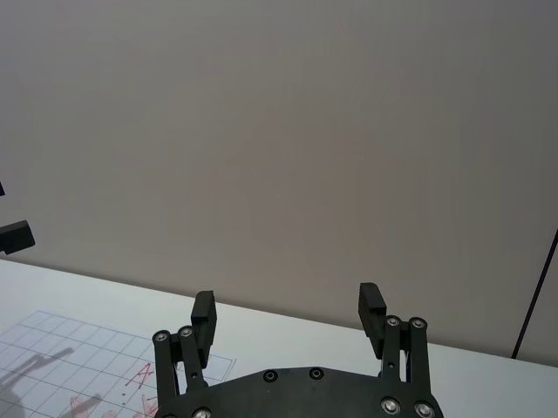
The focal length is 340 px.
<question>please estimate depth for pixel column 22, row 299</question>
<answer>18.0 inches.</answer>
<question>Which is closest to the camera between pixel column 493, row 101 and the plain wall at column 288, row 305?</question>
<answer>Pixel column 493, row 101.</answer>
<question>What distance is there between pixel column 117, row 21 and the plain wall at column 288, row 305?</question>
<answer>15.7 inches.</answer>
<question>In this picture, how far from the camera is pixel column 229, row 98?</question>
<answer>15.0 inches.</answer>
<question>Which one is farther, camera-wise: pixel column 295, row 340 or pixel column 193, row 365?</question>
<answer>Pixel column 295, row 340.</answer>
<question>How far into the scene is pixel column 117, row 21, counting from the camera?</question>
<answer>15.0 inches.</answer>
